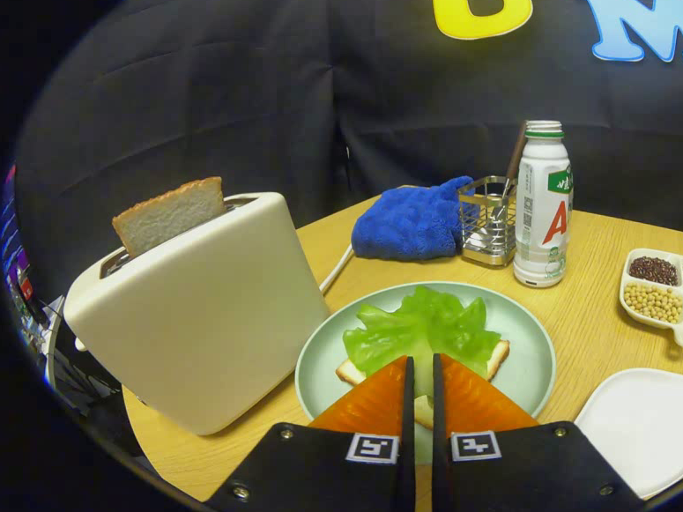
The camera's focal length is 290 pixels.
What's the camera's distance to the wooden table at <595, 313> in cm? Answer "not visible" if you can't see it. 20.8
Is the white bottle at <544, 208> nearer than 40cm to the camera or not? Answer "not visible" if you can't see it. Yes
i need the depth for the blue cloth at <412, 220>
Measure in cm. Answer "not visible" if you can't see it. 42.2
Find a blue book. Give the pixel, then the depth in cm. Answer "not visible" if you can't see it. not visible
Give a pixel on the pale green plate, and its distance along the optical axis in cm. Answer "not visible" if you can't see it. <533, 361>, 17.7cm
